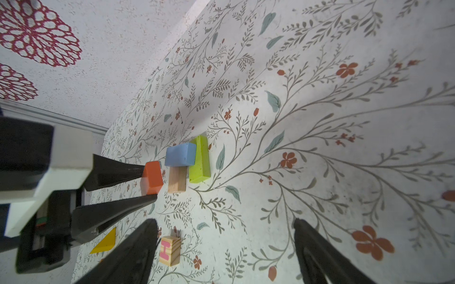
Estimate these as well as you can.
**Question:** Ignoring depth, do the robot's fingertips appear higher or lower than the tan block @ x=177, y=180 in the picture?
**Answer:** Lower.

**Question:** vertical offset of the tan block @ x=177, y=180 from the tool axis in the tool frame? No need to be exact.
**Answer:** Down 8 cm.

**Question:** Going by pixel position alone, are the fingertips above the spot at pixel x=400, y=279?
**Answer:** Yes.

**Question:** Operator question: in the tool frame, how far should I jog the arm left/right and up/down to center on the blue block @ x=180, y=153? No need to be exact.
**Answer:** Left 6 cm; down 3 cm.

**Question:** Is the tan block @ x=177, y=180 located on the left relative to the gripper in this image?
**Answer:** Yes.

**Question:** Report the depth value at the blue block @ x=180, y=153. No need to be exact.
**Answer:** 23 cm.

